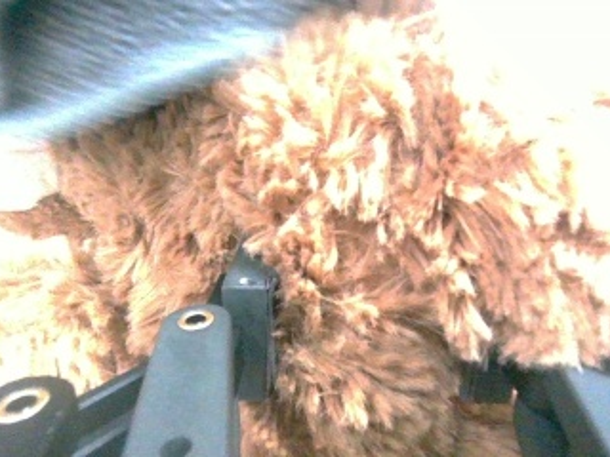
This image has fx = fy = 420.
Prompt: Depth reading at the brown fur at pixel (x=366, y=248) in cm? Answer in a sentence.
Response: Along the camera's viewing axis, the brown fur at pixel (x=366, y=248) is 7.1 centimetres out.

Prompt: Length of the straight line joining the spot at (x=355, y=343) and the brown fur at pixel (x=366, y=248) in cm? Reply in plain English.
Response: Straight-line distance, the spot at (x=355, y=343) to the brown fur at pixel (x=366, y=248): 1.8 centimetres.

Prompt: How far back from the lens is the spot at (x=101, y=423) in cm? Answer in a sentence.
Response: The distance from the camera to the spot at (x=101, y=423) is 6.3 centimetres.

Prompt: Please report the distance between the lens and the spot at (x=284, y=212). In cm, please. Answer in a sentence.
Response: In this image, the depth of the spot at (x=284, y=212) is roughly 7.5 centimetres.

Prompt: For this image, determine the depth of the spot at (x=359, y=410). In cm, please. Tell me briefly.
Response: The spot at (x=359, y=410) sits 7.3 centimetres from the camera.

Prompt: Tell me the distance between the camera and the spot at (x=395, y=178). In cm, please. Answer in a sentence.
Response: Looking through the camera, the spot at (x=395, y=178) is about 6.8 centimetres away.

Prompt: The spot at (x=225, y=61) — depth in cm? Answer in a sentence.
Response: The z-distance from the camera to the spot at (x=225, y=61) is 8.0 centimetres.

